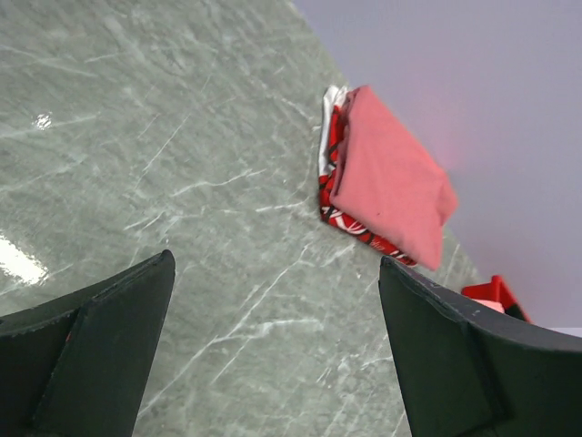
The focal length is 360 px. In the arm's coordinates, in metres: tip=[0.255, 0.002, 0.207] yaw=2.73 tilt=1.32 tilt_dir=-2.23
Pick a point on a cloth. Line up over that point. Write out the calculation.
Cloth: pixel (391, 186)
Spot straight below the gripper: (112, 299)
Error right in the image ~ 0.335 m
Error up in the image ~ 0.189 m
Image right, in the arm's axes = (cos(yaw), sin(yaw)) = (cos(2.73), sin(2.73)) = (-0.916, 0.400)
Image up, in the arm's axes = (-sin(yaw), cos(yaw)) = (-0.400, -0.916)
Move = error right * image right + error up * image up = 0.335 * (-0.916, 0.400) + 0.189 * (-0.400, -0.916) = (-0.382, -0.039) m
Target = tip + move = (0.255, 0.002) + (-0.382, -0.039) = (-0.127, -0.037) m
Distance to move = sqrt((-0.382)**2 + (-0.039)**2) = 0.384 m
Lined up to begin with (within 0.02 m)? 0.384 >= 0.02, so no
